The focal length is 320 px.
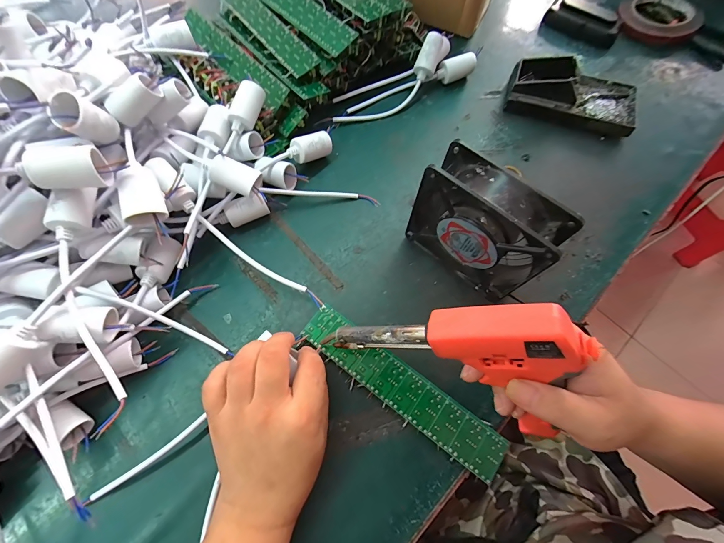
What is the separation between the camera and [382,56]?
1.389ft

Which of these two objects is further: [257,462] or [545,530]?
[545,530]

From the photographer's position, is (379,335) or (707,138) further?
(707,138)

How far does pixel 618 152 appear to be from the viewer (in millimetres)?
408

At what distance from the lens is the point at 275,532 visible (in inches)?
8.63

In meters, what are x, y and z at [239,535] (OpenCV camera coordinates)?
(-0.083, 0.178, 0.215)

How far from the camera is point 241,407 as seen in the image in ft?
0.74

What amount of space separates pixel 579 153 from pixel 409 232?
0.26 m

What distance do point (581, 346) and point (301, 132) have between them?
36.2 cm

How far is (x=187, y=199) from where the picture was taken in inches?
11.87

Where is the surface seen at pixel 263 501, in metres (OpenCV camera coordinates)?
(-0.068, 0.159, 0.220)

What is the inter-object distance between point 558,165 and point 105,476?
58.0 centimetres

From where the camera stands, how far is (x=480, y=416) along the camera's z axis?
293 millimetres

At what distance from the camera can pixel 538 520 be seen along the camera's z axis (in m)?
0.33

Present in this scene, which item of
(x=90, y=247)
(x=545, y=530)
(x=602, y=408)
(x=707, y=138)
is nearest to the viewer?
(x=602, y=408)

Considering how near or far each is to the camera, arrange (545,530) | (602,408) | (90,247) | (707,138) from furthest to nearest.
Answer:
(707,138)
(545,530)
(90,247)
(602,408)

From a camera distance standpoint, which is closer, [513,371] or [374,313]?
[513,371]

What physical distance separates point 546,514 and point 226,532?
1.015 ft

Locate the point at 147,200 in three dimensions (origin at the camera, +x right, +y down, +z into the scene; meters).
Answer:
(-0.177, -0.058, 0.262)

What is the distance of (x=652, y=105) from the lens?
0.43 metres

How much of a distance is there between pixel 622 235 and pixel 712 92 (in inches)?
11.11

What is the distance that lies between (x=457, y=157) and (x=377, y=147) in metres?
0.16

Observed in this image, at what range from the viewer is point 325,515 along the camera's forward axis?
26.0 centimetres
